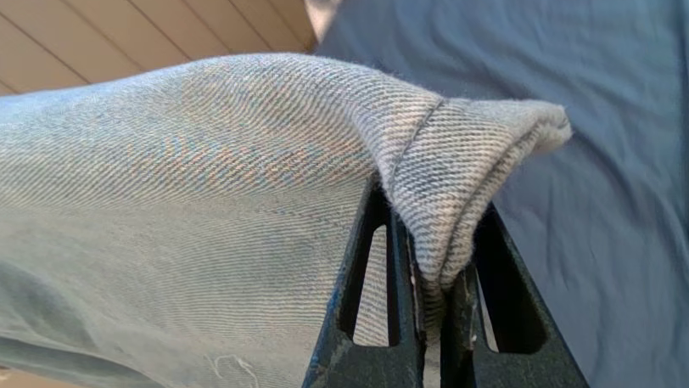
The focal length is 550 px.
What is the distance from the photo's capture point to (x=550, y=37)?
68.9cm

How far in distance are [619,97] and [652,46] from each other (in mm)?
74

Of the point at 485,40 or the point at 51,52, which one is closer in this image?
the point at 485,40

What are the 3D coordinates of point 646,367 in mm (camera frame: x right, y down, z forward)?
(272, 156, 469)

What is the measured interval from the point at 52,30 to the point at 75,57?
0.236ft

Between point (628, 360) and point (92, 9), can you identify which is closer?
point (628, 360)

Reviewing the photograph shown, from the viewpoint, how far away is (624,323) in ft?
1.622

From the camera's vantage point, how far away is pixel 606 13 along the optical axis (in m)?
0.655

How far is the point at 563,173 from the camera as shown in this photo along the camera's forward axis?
23.11 inches

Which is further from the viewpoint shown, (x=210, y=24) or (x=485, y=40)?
(x=210, y=24)

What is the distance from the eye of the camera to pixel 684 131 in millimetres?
542

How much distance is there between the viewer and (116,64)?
4.516 feet

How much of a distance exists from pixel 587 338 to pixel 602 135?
0.225 metres

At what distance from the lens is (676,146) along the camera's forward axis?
54.0cm

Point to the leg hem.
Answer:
[460, 146]

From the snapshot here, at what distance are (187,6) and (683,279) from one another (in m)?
1.425

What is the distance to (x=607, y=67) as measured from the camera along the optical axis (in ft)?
2.045

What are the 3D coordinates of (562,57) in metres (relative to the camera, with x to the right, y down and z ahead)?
(0.274, -0.172, 0.665)
